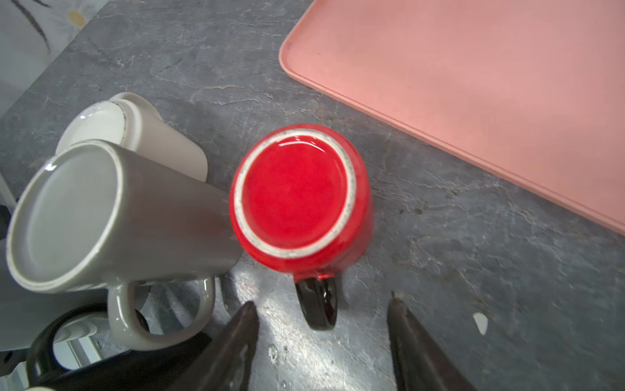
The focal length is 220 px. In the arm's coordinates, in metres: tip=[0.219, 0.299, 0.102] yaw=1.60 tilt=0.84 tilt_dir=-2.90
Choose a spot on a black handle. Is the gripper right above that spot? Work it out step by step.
Black handle: at (322, 322)
Spot straight below the gripper: (345, 294)
Error right in the picture ~ -0.009 m
Error up in the picture ~ -0.012 m
Picture right, in the arm's axes = (cos(yaw), sin(yaw)) = (cos(1.60), sin(1.60)) = (-0.029, 1.000)
Picture up, in the arm's axes = (-sin(yaw), cos(yaw)) = (-1.000, -0.029)
Move = error right * picture right + error up * picture up = -0.009 * (-0.029, 1.000) + (-0.012) * (-1.000, -0.029) = (0.012, -0.009) m
Goal = tip + move = (0.219, 0.299) + (0.012, -0.009) = (0.231, 0.290) m
Distance to move = sqrt(0.012**2 + (-0.009)**2) = 0.015 m
Lined up (within 0.02 m)? 0.015 < 0.02, so yes
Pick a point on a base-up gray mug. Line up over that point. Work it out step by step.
Base-up gray mug: at (118, 224)
Spot straight below the gripper: (345, 294)
Error right in the picture ~ -0.094 m
Error up in the picture ~ 0.037 m
Picture right, in the arm's axes = (cos(yaw), sin(yaw)) = (cos(1.60), sin(1.60)) = (-0.029, 1.000)
Picture up, in the arm's axes = (-sin(yaw), cos(yaw)) = (-1.000, -0.029)
Move = error right * picture right + error up * picture up = -0.094 * (-0.029, 1.000) + 0.037 * (-1.000, -0.029) = (-0.034, -0.095) m
Goal = tip + move = (0.219, 0.299) + (-0.034, -0.095) = (0.185, 0.204) m
Distance to move = sqrt((-0.034)**2 + (-0.095)**2) = 0.101 m
Already lined up (within 0.02 m)? 0.101 >= 0.02, so no
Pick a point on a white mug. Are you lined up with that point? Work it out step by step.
White mug: at (124, 121)
Spot straight below the gripper: (345, 294)
Error right in the picture ~ -0.156 m
Error up in the picture ~ 0.121 m
Picture right, in the arm's axes = (cos(yaw), sin(yaw)) = (cos(1.60), sin(1.60)) = (-0.029, 1.000)
Picture up, in the arm's axes = (-sin(yaw), cos(yaw)) = (-1.000, -0.029)
Move = error right * picture right + error up * picture up = -0.156 * (-0.029, 1.000) + 0.121 * (-1.000, -0.029) = (-0.116, -0.160) m
Goal = tip + move = (0.219, 0.299) + (-0.116, -0.160) = (0.103, 0.139) m
Distance to move = sqrt((-0.116)**2 + (-0.160)**2) = 0.198 m
Lined up (within 0.02 m)? 0.198 >= 0.02, so no
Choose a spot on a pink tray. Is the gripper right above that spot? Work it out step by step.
Pink tray: at (498, 79)
Spot straight below the gripper: (345, 294)
Error right in the picture ~ 0.146 m
Error up in the picture ~ 0.167 m
Picture right, in the arm's axes = (cos(yaw), sin(yaw)) = (cos(1.60), sin(1.60)) = (-0.029, 1.000)
Picture up, in the arm's axes = (-sin(yaw), cos(yaw)) = (-1.000, -0.029)
Move = error right * picture right + error up * picture up = 0.146 * (-0.029, 1.000) + 0.167 * (-1.000, -0.029) = (-0.171, 0.141) m
Goal = tip + move = (0.219, 0.299) + (-0.171, 0.141) = (0.048, 0.440) m
Distance to move = sqrt((-0.171)**2 + 0.141**2) = 0.222 m
Lined up (within 0.02 m)? 0.222 >= 0.02, so no
